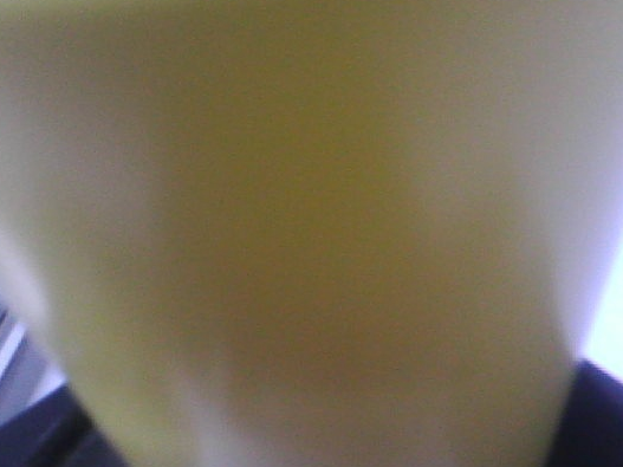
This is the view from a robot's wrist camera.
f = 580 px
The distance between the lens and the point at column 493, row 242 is 6.7 cm.
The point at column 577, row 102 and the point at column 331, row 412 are 4.7 cm apart.
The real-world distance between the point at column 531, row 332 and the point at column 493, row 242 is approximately 2.0 cm.
